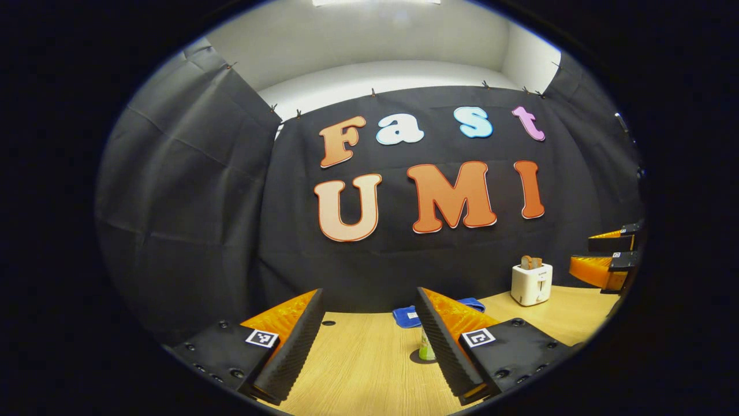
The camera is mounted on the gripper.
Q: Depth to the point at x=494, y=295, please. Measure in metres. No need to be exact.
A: About 0.63 m.
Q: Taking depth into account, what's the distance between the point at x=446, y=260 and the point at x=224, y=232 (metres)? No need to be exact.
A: About 0.91 m.
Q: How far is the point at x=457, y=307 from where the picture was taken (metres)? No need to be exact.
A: About 0.11 m.
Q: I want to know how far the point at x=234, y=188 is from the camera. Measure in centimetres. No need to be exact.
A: About 68 cm.
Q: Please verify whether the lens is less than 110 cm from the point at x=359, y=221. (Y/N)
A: Y.
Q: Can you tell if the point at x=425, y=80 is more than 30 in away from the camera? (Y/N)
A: Y.
